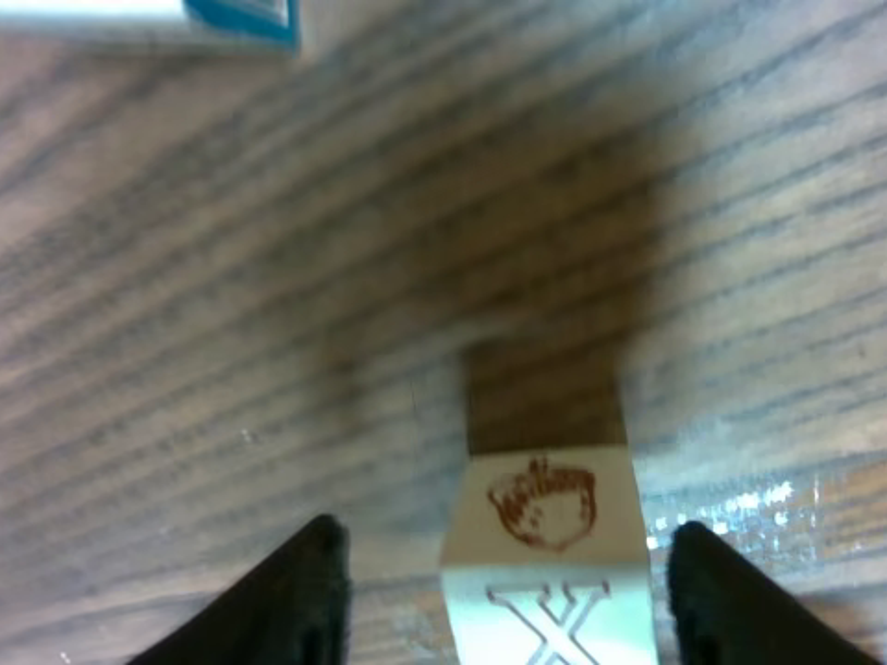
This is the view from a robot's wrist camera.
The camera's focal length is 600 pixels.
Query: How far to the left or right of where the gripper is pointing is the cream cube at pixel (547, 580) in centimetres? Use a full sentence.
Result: The left/right displacement of the cream cube at pixel (547, 580) relative to the tool tip is 0.4cm to the right.
